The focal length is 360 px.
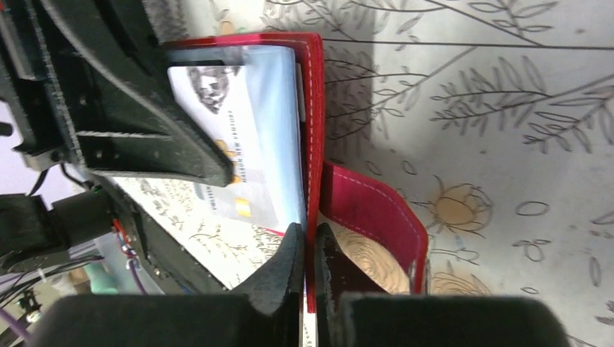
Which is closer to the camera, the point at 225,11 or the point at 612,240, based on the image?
the point at 612,240

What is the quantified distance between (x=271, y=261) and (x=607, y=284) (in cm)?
8.9

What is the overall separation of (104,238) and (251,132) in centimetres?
62.4

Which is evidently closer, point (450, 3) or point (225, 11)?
point (450, 3)

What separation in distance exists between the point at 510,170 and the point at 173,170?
160 millimetres

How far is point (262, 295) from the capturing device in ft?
0.242

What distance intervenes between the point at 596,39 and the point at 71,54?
201 millimetres

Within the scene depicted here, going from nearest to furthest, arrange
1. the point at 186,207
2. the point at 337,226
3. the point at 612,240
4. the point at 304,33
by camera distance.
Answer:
the point at 612,240 < the point at 304,33 < the point at 337,226 < the point at 186,207

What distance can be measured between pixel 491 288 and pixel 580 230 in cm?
3.5

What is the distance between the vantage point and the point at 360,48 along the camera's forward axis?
4.83 inches

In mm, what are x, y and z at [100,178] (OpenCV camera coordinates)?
(-286, 6, 496)

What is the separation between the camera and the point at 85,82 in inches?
7.08

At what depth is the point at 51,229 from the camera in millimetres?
416

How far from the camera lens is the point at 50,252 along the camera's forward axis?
40.9 cm

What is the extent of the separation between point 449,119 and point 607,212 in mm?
46

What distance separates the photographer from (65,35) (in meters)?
0.167

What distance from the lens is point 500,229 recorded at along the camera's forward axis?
107mm

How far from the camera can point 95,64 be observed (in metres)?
0.162

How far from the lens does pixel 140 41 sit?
0.182m

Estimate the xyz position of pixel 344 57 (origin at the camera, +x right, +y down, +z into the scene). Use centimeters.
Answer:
(1.4, -4.1, 12.9)

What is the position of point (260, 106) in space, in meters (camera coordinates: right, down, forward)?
(-0.019, -0.028, 0.149)

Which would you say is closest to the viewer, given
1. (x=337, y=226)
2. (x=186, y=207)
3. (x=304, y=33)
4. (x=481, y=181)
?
(x=481, y=181)

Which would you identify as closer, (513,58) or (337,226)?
(513,58)
